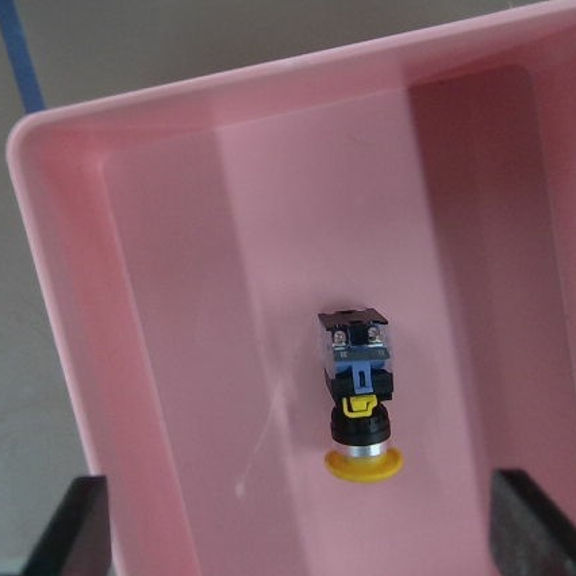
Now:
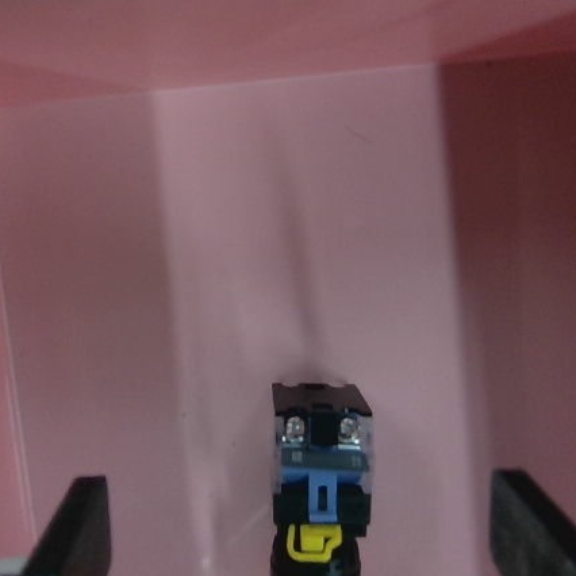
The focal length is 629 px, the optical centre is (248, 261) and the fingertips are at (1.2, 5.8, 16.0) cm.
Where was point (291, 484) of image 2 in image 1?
[341, 372]
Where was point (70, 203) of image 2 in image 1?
[167, 209]
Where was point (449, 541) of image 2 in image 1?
[445, 401]
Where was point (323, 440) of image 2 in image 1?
[359, 342]
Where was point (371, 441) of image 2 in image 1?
[388, 340]
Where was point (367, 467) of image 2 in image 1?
[388, 356]
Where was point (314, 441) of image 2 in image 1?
[353, 343]
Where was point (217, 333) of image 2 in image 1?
[276, 285]
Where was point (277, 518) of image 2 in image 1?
[334, 395]
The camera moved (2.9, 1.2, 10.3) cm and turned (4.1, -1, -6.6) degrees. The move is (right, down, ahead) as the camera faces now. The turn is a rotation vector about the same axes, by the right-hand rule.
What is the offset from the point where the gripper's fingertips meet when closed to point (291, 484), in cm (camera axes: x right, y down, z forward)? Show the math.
Match in image 1: (341, 372)
Lens distortion: small
Without the rotation = (341, 372) rotated by (-4.1, 1, 6.6) degrees = (338, 430)
Disparity in y = 430 − 484 = -54 px
Pixels from centre = 430 − 261 = 169 px
Depth = (focal length × move down − pixels from centre × move ahead) ÷ disparity = (629 × 1.2 − 169 × 10.3) ÷ (-54) = (754.8 − 1740.7) ÷ (-54) = -985.9 ÷ (-54) = 18.3 cm
Right of the camera = (x − centre x) × depth ÷ focal length = (291 − 248) × 18.3 ÷ 629 = 1.3 cm
Down from the camera = (y − centre y) × depth ÷ focal length = (484 − 261) × 18.3 ÷ 629 = 6.5 cm
From the fingertips = (right, down, depth) − fingertips = (1.3, 6.5, 18.3) − (1.2, 5.8, 16.0) = (0.1, 0.7, 2.3) cm
Between the fingers? no
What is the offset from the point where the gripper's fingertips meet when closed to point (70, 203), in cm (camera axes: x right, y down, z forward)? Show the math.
Match in image 1: (167, 209)
Lens distortion: small
Without the rotation = (167, 209) rotated by (-4.1, 1, 6.6) degrees = (182, 246)
Disparity in x = 182 − 70 = 112 px
Pixels from centre = 182 − 248 = -66 px
Depth = (focal length × move right − pixels from centre × move ahead) ÷ disparity = (629 × 2.9 − (-66) × 10.3) ÷ 112 = (1824.1 − (-679.8)) ÷ 112 = 2503.9 ÷ 112 = 22.4 cm
Right of the camera = (x − centre x) × depth ÷ focal length = (70 − 248) × 22.4 ÷ 629 = -6.3 cm
Down from the camera = (y − centre y) × depth ÷ focal length = (203 − 261) × 22.4 ÷ 629 = -2.1 cm
From the fingertips = (right, down, depth) − fingertips = (-6.3, -2.1, 22.4) − (1.2, 5.8, 16.0) = (-7.5, -7.9, 6.4) cm
Between the fingers? no
